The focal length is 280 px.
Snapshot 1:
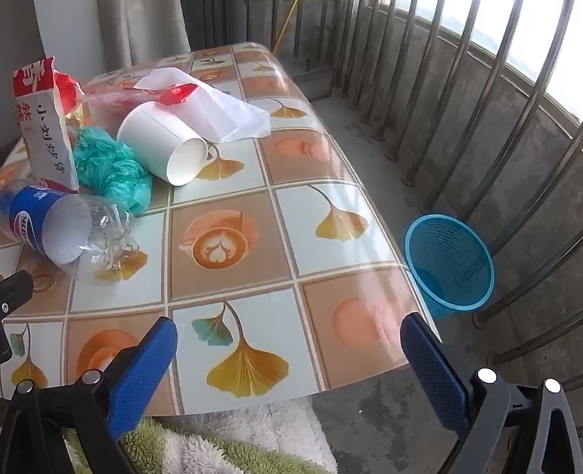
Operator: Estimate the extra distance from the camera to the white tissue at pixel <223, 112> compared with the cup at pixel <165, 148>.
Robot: 5.9 cm
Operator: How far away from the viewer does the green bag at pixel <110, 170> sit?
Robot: 20.2 cm
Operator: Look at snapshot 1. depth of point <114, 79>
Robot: 47.5 cm
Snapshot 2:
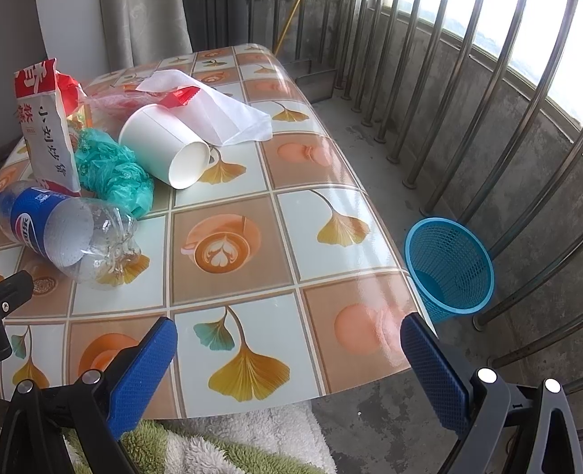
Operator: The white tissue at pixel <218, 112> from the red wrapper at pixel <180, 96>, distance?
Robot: 5.1 cm
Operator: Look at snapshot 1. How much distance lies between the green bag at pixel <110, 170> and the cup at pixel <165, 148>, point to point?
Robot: 5.5 cm
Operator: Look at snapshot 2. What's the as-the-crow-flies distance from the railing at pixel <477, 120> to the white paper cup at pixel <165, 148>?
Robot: 79.8 cm
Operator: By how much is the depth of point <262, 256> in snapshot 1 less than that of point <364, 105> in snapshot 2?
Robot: 109.9 cm
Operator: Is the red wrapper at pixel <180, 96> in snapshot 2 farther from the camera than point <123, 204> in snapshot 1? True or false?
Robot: True
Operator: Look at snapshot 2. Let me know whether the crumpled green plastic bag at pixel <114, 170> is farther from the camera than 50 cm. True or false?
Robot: False
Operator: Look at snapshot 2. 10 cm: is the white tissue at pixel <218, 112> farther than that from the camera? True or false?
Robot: True
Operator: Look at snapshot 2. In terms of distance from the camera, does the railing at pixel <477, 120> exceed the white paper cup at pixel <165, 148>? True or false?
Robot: True
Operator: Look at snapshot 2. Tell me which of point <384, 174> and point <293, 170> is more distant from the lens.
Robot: Point <384, 174>
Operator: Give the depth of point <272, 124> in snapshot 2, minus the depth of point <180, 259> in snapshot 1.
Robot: 12.5 cm
